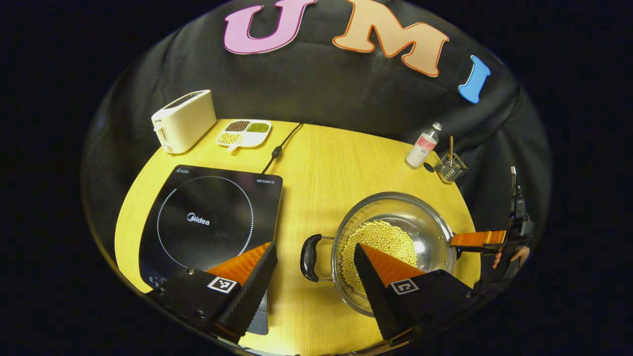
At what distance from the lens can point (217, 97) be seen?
43.4 cm

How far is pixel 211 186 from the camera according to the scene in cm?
25.8

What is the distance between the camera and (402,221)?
0.997ft

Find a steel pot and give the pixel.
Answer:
[426,223]

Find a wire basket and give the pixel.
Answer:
[449,167]

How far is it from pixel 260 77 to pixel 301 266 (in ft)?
1.913

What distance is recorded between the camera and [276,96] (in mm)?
453

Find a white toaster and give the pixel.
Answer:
[183, 120]

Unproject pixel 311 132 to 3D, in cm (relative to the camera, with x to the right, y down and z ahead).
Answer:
(-1.5, -18.8, 51.6)

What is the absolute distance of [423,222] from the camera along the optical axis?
0.933 feet

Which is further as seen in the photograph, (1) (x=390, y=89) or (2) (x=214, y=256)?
(1) (x=390, y=89)

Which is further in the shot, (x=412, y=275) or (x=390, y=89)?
(x=390, y=89)

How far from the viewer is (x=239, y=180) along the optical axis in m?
0.282

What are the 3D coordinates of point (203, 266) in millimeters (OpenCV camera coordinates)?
(-173, 149, 160)

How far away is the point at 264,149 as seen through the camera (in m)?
0.425

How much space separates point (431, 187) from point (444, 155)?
173mm

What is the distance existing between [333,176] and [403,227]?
223 millimetres

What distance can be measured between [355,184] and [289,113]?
36.3 cm

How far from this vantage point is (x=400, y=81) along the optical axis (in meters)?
0.346

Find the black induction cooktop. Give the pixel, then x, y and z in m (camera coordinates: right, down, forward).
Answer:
(207, 217), at (-0.185, 0.071, 0.217)

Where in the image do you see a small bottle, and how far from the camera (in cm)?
(422, 146), 41.3 cm

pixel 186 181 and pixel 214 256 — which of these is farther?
pixel 186 181
